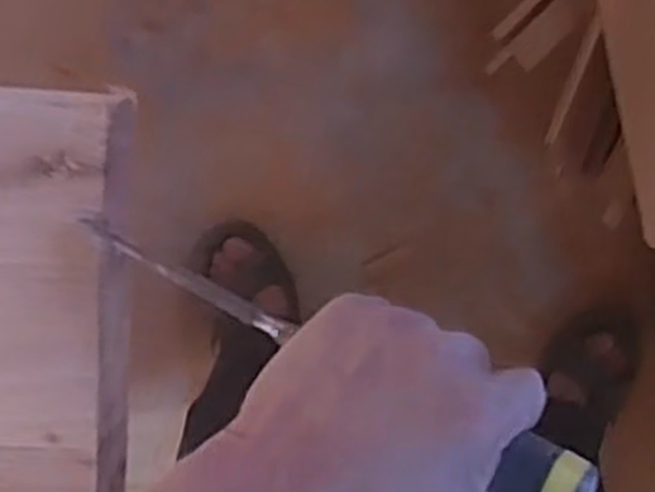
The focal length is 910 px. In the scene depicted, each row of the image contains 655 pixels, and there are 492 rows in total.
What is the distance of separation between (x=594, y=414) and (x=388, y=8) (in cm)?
53.6

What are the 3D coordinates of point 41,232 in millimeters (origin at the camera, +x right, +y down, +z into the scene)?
(-132, -8, 459)

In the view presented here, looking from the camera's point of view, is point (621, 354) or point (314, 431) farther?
point (621, 354)

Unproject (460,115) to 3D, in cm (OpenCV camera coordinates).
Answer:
(15.5, -15.2, 104.5)

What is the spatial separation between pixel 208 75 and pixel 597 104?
17.68 inches

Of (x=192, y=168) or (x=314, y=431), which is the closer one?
(x=314, y=431)

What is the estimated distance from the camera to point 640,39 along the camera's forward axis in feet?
2.510

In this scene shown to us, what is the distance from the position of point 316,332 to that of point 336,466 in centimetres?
5.4

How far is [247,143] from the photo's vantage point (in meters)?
1.064

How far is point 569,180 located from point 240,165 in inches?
15.17

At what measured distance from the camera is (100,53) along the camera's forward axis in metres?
1.053

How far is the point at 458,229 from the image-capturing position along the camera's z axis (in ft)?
3.512

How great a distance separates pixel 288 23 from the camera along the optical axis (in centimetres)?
104.0

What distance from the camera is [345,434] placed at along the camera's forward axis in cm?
32.5

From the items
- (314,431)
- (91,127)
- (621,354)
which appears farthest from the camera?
(621,354)

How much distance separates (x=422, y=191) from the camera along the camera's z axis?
1068mm

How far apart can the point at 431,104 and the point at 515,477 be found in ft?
2.464

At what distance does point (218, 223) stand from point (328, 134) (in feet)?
0.526

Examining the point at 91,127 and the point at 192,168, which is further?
the point at 192,168

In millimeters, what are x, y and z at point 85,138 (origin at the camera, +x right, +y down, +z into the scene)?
(-110, -51, 442)

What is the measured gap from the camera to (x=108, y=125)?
0.442 m

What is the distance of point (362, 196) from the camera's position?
3.522 feet

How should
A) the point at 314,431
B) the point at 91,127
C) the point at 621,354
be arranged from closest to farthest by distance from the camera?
the point at 314,431 → the point at 91,127 → the point at 621,354
